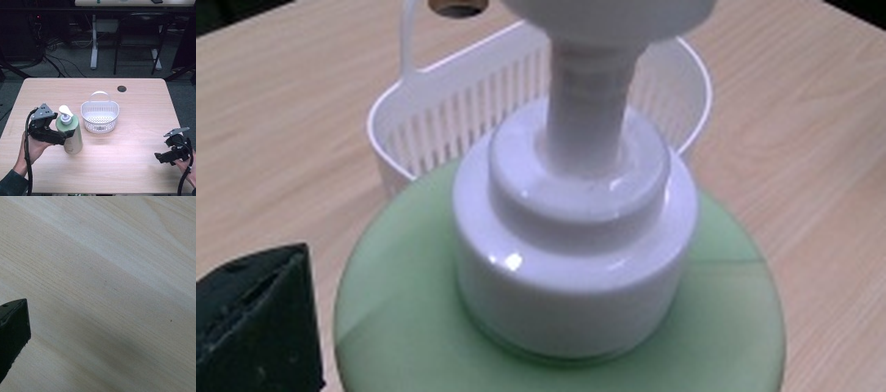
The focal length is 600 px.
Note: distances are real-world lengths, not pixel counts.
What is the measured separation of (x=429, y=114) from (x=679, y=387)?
21.5 cm

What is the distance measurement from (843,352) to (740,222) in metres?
0.094

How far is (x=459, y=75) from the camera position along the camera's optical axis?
0.954ft

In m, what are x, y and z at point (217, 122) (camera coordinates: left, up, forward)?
(0.210, 0.047, 0.398)

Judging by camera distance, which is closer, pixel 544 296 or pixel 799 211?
pixel 544 296

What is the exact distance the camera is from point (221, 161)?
375 mm

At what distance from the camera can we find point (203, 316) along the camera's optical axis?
70mm

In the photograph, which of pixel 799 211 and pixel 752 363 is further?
pixel 799 211

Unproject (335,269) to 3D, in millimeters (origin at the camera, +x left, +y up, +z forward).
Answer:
(111, -40, 326)

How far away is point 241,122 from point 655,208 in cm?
38.3

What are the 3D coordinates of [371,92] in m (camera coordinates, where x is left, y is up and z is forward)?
(0.117, 0.071, 0.424)

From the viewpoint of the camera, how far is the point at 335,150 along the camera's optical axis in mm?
385

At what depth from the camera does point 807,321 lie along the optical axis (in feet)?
1.028

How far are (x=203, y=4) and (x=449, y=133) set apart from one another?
165.9 centimetres

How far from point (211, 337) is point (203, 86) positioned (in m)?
0.413

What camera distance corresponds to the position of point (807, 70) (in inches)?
18.43

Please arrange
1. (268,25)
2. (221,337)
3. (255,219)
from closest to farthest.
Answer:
(221,337), (255,219), (268,25)

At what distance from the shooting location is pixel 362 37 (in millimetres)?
469

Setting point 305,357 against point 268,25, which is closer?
point 305,357

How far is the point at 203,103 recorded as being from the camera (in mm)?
411

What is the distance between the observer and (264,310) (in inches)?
3.04

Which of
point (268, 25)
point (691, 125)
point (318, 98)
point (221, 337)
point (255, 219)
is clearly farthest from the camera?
point (268, 25)
